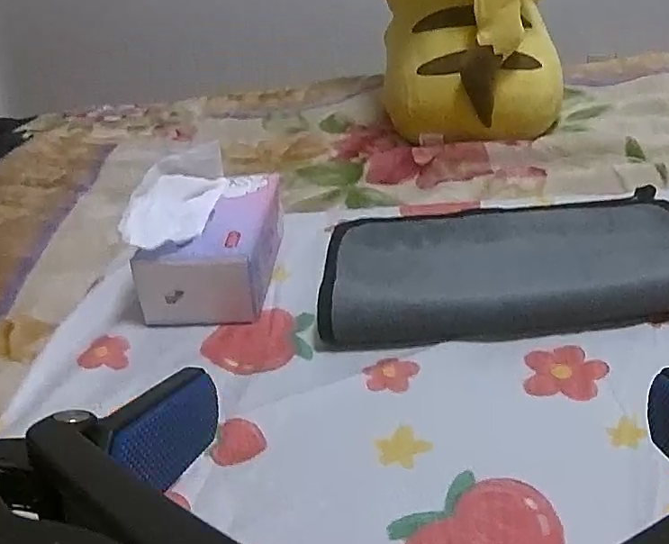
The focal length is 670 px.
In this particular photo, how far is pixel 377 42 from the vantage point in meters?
1.750

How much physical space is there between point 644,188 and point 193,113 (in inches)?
27.70

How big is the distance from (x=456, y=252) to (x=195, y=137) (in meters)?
0.540

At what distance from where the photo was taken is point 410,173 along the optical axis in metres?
0.753

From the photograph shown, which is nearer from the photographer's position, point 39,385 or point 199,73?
point 39,385

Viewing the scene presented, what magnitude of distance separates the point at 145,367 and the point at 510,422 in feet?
0.797

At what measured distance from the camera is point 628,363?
15.47 inches

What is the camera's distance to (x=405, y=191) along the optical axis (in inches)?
28.33

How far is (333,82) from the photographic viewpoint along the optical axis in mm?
1078

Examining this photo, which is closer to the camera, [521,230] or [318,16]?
[521,230]

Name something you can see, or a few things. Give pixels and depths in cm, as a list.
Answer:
- white flowered cloth (611,406): 36.0 cm
- yellow plush toy (472,1): 75.2 cm
- black hem (328,279): 49.5 cm
- tissue box (211,249): 46.7 cm

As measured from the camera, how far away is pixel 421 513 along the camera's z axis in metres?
0.316

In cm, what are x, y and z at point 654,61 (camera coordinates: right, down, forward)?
(54.5, -36.1, 102.0)

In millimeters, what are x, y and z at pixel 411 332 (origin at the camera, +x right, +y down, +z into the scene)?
(50, 40, 438)

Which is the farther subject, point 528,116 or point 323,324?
point 528,116

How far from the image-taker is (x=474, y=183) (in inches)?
27.64

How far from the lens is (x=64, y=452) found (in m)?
0.089

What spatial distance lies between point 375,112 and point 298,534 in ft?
2.409
